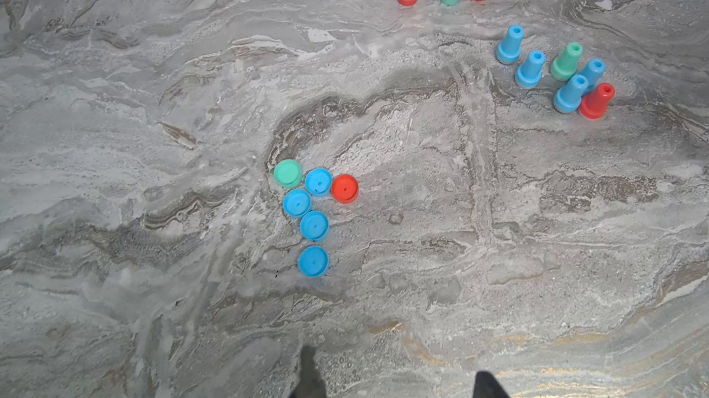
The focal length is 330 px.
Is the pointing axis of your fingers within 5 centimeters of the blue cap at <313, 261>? No
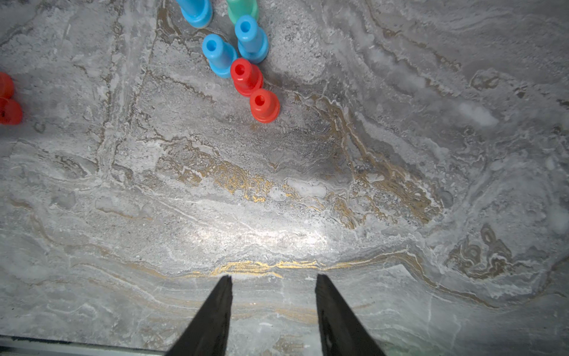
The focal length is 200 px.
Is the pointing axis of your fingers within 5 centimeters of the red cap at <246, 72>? No
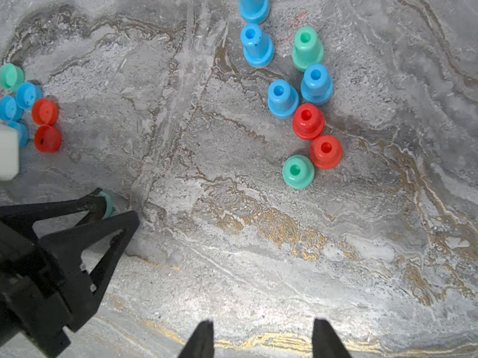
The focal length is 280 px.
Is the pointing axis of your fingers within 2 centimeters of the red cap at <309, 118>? No
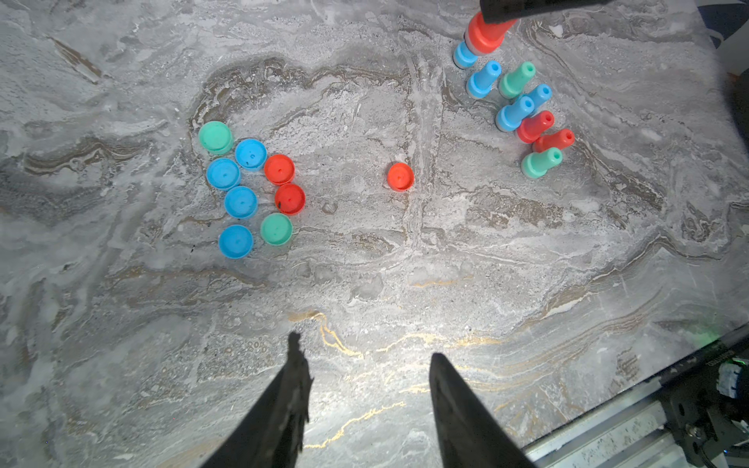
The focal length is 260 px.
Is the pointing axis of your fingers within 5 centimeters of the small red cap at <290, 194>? No
